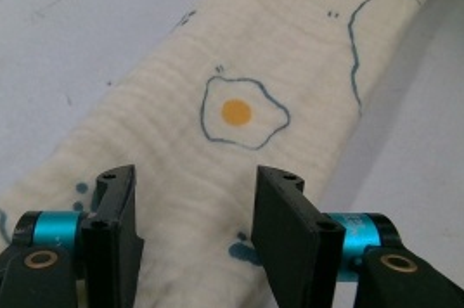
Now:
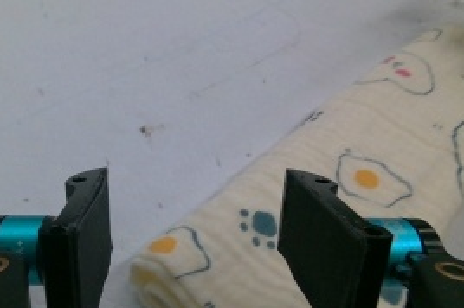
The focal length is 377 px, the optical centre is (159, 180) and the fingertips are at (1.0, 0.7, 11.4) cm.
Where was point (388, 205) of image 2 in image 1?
[259, 145]
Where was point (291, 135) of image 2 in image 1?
[154, 51]
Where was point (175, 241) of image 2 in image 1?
out of view
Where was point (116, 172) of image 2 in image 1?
out of view
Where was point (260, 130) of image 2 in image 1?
[125, 51]
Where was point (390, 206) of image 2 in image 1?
[261, 147]
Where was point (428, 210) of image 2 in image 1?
[309, 138]
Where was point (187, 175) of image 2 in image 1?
[27, 127]
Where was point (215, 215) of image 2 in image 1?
[39, 192]
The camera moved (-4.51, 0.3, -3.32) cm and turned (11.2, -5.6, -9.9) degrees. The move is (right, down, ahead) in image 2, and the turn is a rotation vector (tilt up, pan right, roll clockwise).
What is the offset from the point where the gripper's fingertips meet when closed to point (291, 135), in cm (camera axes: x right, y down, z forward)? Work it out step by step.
Same point in image 1: (154, 51)
Lens distortion: small
Without the rotation = (154, 51) rotated by (-11.2, 5.6, 9.9) degrees = (205, 132)
Parallax in x = 205 - 291 = -86 px
Pixels from centre = 205 - 159 = 46 px
Depth = (focal length × move right - pixels from centre × move ahead) / parallax = (377 × (-4.51) - 46 × (-3.32)) / (-86) = (-1700.27 - (-152.72)) / (-86) = -1547.55 / (-86) = 18.0 cm
Right of the camera = (x - centre x) × depth / focal length = (291 - 159) × 18.0 / 377 = 6.3 cm
Down from the camera = (y - centre y) × depth / focal length = (135 - 180) × 18.0 / 377 = -2.1 cm
Offset = (right, down, depth) - fingertips = (6.3, -2.1, 18.0) - (1.0, 0.7, 11.4) = (5.3, -2.8, 6.6) cm
Between the fingers? no
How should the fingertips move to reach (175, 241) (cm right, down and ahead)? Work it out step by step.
Same point in image 1: out of view, so can't triangulate
Depth by eye ≈ 12.7 cm
Right of the camera = (x - centre x) × depth / focal length = (175 - 159) × 12.7 / 377 = 0.5 cm
Down from the camera = (y - centre y) × depth / focal length = (241 - 180) × 12.7 / 377 = 2.1 cm
Offset = (right, down, depth) - fingertips = (0.5, 2.1, 12.7) - (1.0, 0.7, 11.4) = (-0.5, 1.4, 1.3) cm
Between the fingers? maybe
